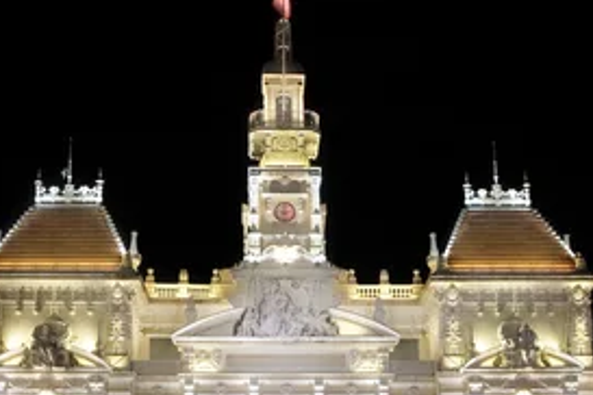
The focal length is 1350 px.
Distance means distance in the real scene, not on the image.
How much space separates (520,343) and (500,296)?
279cm

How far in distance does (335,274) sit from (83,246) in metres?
11.4

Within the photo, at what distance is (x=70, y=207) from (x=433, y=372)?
60.3ft

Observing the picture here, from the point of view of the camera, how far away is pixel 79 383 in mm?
57562

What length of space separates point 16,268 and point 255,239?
10764 mm

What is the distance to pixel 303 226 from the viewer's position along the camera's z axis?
204 feet

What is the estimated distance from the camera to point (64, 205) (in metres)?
62.8

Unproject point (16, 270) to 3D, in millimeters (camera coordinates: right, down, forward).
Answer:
(-12363, 3216, 59633)

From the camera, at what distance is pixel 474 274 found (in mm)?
59955

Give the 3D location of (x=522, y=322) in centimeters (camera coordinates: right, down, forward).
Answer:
(1003, 555, 5985)

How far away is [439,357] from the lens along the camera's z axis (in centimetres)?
5948

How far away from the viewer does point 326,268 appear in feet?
197

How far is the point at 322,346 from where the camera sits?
59014 mm

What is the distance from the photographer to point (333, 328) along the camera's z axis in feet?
194

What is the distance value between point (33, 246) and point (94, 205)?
379cm

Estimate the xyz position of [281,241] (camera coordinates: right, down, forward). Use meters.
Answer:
(-0.69, 2.04, 61.51)

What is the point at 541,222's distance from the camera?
6289 centimetres

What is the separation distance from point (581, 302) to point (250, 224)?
50.8ft
